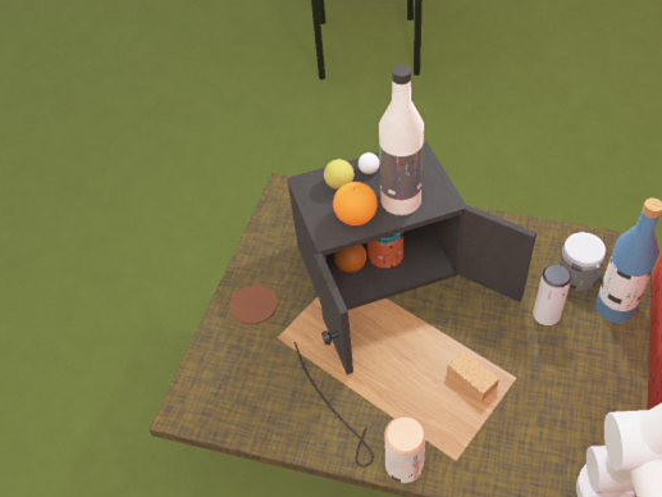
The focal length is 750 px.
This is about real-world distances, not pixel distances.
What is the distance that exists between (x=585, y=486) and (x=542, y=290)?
357 millimetres

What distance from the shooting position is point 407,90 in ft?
3.95

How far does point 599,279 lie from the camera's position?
152.2 centimetres

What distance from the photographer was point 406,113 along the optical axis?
123.1 centimetres

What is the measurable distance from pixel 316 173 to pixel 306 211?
102 millimetres

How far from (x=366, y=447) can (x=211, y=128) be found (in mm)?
1809

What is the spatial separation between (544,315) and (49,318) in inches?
61.97

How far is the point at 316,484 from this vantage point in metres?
1.96

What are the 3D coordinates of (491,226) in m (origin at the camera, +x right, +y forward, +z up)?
(0.297, 1.385, 0.042)

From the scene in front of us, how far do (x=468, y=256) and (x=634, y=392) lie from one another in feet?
1.31

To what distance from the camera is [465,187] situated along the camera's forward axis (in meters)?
2.59

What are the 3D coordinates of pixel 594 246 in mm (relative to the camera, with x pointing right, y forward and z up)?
(519, 1458, 4)

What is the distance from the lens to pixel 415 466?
1.24 meters

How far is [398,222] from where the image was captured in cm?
138.4

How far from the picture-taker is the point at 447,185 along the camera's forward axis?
1435 mm

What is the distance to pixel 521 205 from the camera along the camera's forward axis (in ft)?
8.27

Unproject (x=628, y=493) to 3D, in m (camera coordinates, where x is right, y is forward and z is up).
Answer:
(0.483, 1.208, -0.399)
